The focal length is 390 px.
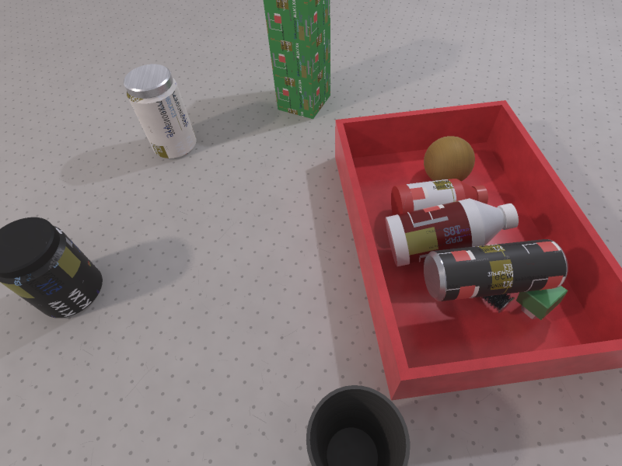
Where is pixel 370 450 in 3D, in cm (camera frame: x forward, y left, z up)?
(38.9, -5.9, -21.6)

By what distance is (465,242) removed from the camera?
454 mm

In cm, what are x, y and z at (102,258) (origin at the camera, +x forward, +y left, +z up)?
(54.4, 29.0, -3.5)

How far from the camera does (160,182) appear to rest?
24.67 inches

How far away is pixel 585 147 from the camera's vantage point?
0.630 m

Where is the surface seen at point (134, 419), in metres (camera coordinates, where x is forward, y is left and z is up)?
(0.419, 0.188, -0.200)

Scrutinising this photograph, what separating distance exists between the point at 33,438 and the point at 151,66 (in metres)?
0.499

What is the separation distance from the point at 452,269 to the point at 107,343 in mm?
405

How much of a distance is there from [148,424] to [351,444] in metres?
0.213

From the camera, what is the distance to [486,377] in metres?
0.390

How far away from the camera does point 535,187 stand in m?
0.530

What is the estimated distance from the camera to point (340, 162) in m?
0.580

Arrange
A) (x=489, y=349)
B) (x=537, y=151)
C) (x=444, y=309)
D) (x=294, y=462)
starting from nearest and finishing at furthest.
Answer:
(x=294, y=462) < (x=489, y=349) < (x=444, y=309) < (x=537, y=151)

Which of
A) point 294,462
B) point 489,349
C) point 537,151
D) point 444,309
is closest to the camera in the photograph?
point 294,462

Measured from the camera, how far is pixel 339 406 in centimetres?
35.1

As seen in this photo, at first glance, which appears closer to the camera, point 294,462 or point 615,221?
point 294,462

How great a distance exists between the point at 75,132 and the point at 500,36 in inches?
34.48

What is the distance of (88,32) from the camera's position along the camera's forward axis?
0.931m

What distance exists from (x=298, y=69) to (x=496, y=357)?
1.658 feet

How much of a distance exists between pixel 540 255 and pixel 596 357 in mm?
108

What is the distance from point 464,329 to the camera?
1.503ft

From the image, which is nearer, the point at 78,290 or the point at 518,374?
the point at 518,374
